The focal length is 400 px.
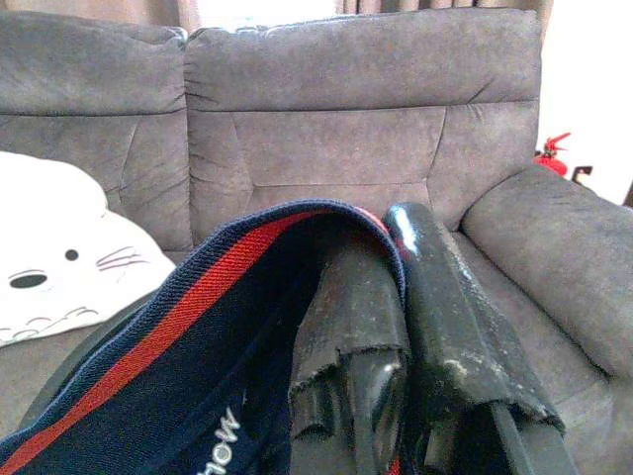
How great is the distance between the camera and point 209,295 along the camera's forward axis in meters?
0.082

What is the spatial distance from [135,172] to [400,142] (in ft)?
2.015

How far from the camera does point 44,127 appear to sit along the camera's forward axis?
2.872ft

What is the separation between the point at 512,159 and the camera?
0.998 m

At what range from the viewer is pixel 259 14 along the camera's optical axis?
116.1 centimetres

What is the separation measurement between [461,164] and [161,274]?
0.721 meters

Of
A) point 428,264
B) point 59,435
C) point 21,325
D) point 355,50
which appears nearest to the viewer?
point 428,264

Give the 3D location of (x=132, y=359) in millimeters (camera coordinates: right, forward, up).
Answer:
(-43, 92, -29)

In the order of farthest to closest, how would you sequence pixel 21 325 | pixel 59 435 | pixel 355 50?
pixel 355 50 > pixel 21 325 > pixel 59 435

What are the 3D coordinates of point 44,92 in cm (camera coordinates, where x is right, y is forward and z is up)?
(-59.6, 86.4, 30.8)

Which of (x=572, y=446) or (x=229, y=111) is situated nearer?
(x=572, y=446)

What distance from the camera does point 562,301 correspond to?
70.9 centimetres

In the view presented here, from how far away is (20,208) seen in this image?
599 mm

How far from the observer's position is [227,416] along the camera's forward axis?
137mm

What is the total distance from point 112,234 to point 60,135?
1.239 feet

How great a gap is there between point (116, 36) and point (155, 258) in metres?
0.562

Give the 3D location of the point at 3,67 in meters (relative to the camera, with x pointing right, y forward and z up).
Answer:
(-0.669, 0.848, 0.354)

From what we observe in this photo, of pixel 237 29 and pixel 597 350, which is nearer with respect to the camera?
pixel 597 350

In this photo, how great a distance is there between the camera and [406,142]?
0.955m

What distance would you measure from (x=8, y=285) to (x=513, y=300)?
0.852m

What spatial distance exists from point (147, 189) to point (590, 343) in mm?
914

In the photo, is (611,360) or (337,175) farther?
(337,175)

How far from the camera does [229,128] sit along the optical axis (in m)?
0.933
